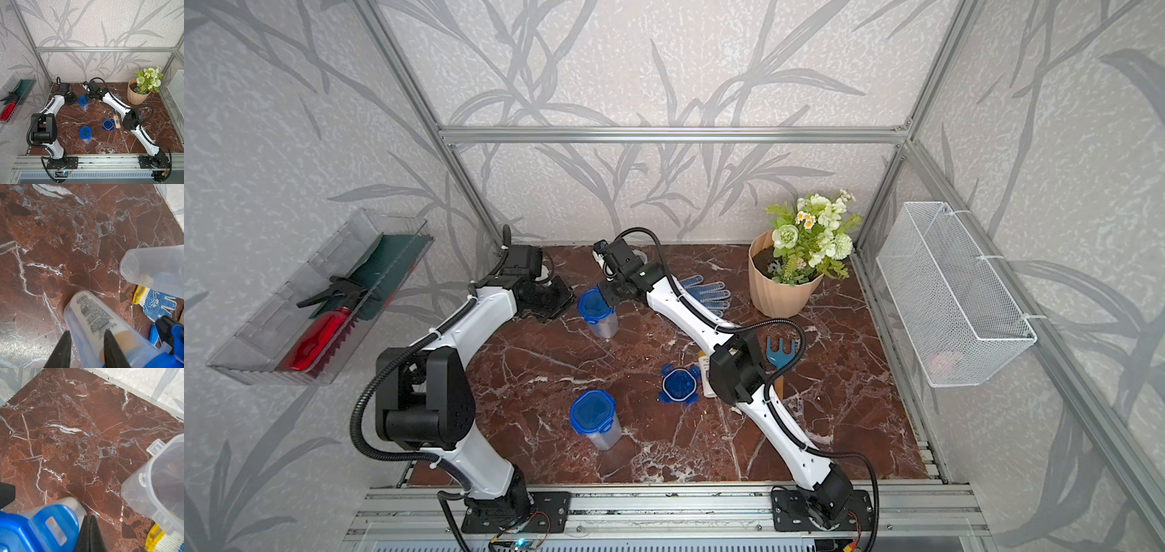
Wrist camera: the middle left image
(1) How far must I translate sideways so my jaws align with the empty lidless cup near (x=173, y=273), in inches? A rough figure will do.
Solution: Right 5 in
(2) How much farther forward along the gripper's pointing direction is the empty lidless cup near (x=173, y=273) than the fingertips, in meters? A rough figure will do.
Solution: ~0.08 m
